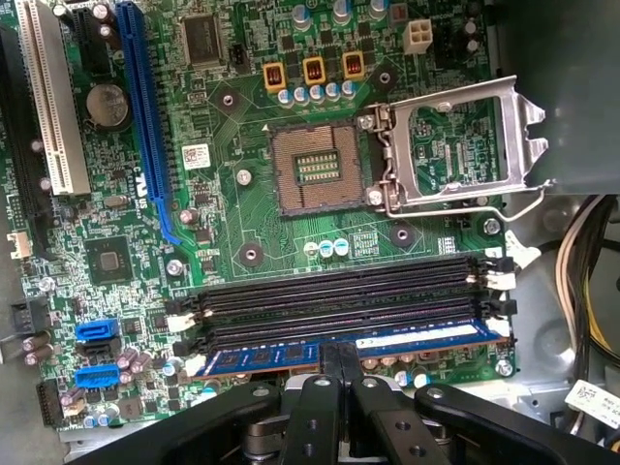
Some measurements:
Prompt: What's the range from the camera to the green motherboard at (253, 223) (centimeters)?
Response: Around 18.9 cm.

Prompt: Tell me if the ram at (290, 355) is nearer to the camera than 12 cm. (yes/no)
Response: no

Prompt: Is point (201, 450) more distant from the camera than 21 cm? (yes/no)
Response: no

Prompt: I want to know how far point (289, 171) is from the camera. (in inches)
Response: About 7.3 in.

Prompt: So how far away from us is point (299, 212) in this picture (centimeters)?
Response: About 18.6 cm.

